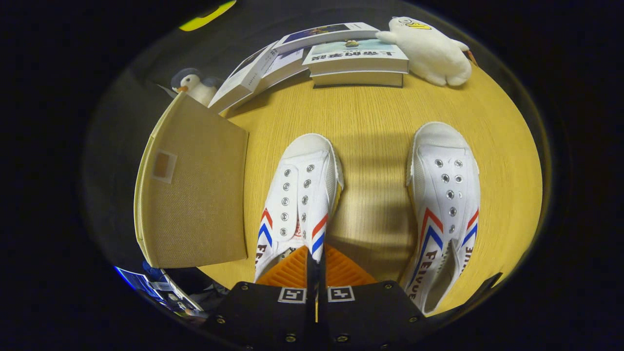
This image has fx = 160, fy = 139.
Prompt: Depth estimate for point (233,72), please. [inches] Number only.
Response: 12.5

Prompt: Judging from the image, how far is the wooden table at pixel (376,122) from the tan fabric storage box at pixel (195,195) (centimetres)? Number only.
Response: 27.6

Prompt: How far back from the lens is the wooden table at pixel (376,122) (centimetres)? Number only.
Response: 20.8

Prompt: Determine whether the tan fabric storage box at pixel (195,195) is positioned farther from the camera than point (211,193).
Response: no

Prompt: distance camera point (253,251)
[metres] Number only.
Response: 0.235

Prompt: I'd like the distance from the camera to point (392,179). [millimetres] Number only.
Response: 185

